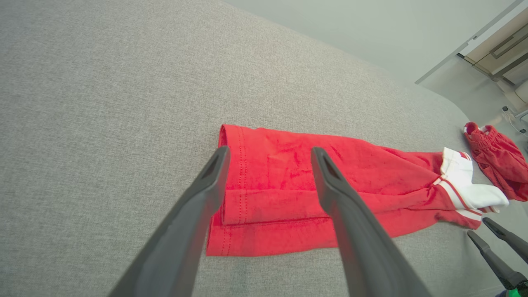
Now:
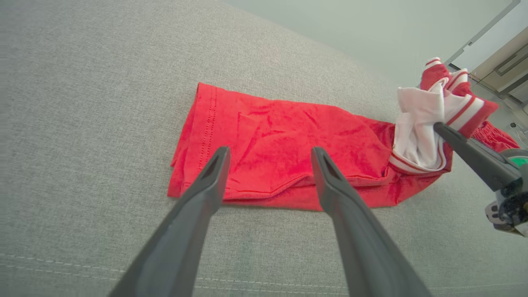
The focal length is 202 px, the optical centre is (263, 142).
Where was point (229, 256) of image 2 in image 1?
out of view
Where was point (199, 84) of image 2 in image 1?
[224, 125]
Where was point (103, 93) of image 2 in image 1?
[124, 144]
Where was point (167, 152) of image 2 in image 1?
hidden
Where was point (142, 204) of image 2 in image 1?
hidden
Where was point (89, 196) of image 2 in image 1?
[127, 262]
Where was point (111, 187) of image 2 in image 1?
hidden
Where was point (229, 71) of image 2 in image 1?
[248, 101]
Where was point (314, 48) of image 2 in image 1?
[326, 56]
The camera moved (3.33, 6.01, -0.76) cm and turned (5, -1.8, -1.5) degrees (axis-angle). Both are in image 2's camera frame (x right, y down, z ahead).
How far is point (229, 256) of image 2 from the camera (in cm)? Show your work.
Match in image 1: out of view, so can't triangulate
Estimated depth ≈ 17.2 cm
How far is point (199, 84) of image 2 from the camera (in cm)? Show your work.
Match in image 1: (224, 125)
Lens distortion: small
Without the rotation = (224, 125) rotated by (-5, 1.8, 1.5) degrees = (231, 142)
Disparity in y = 142 − 84 = 58 px
Pixels from centre = 142 − 142 = 0 px
Depth = (focal length × move down − pixels from centre × move ahead) / disparity = (202 × 6.01 − 0 × (-0.76)) / 58 = (1214.02 − 0) / 58 = 1214.02 / 58 = 20.9 cm
